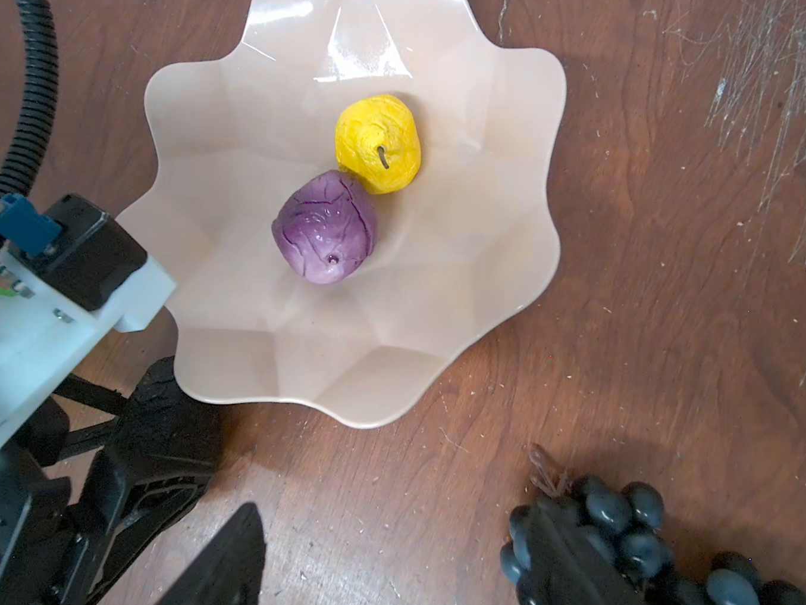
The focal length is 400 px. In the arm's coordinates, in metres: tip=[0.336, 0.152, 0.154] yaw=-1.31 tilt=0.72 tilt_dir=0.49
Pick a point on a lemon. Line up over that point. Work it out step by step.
Lemon: pixel (379, 142)
Going straight down, the gripper lands at: (440, 446)
Error right in the image ≈ -0.025 m
Error up in the image ≈ 0.156 m
Image right, in the arm's axes = (cos(yaw), sin(yaw)) = (cos(-1.31), sin(-1.31)) = (0.258, -0.966)
Image up, in the arm's axes = (-sin(yaw), cos(yaw)) = (0.966, 0.258)
Move = error right * image right + error up * image up = -0.025 * (0.258, -0.966) + 0.156 * (0.966, 0.258) = (0.144, 0.064) m
Goal = tip + move = (0.336, 0.152) + (0.144, 0.064) = (0.480, 0.216) m
Length of the move = sqrt(0.144^2 + 0.064^2) = 0.158 m
Lined up to begin with (within 0.02 m)? 0.158 >= 0.02, so no
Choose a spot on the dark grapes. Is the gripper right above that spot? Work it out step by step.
Dark grapes: pixel (731, 591)
Going straight down, the gripper lands at: (440, 446)
Error right in the image ≈ 0.125 m
Error up in the image ≈ -0.048 m
Image right, in the arm's axes = (cos(yaw), sin(yaw)) = (cos(-1.31), sin(-1.31)) = (0.258, -0.966)
Image up, in the arm's axes = (-sin(yaw), cos(yaw)) = (0.966, 0.258)
Move = error right * image right + error up * image up = 0.125 * (0.258, -0.966) + (-0.048) * (0.966, 0.258) = (-0.014, -0.133) m
Goal = tip + move = (0.336, 0.152) + (-0.014, -0.133) = (0.322, 0.019) m
Length of the move = sqrt((-0.014)^2 + (-0.133)^2) = 0.134 m
Lined up (within 0.02 m)? 0.134 >= 0.02, so no
